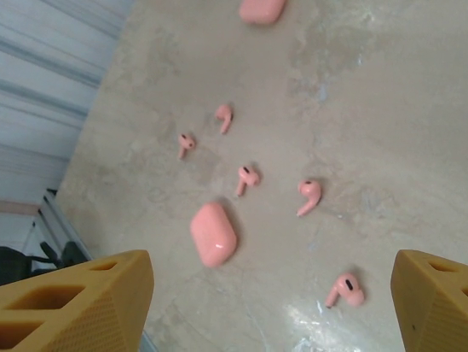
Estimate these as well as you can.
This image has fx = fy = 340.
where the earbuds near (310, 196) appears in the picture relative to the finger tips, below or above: Above.
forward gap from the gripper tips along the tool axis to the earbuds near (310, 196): 16 centimetres.
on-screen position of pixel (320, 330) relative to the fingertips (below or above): Below.
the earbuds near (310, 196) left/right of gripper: Right.
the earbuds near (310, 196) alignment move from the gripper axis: 3 centimetres to the right, then 9 centimetres down.
